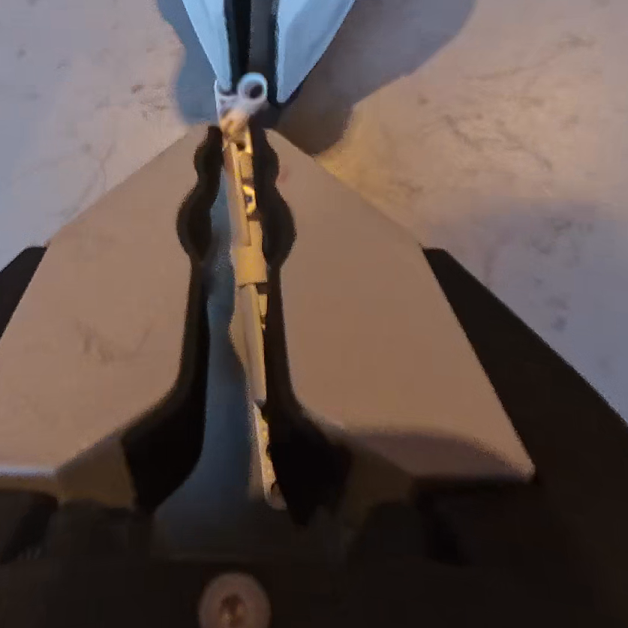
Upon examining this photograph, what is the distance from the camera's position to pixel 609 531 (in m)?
0.069

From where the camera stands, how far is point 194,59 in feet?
0.500

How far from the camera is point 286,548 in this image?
0.152 meters

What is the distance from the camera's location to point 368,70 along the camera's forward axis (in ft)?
0.507

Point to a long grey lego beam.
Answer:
[253, 258]

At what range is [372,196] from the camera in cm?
15.4

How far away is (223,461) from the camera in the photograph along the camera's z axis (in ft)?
0.498

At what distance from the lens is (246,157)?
0.134 m

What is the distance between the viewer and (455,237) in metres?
0.155
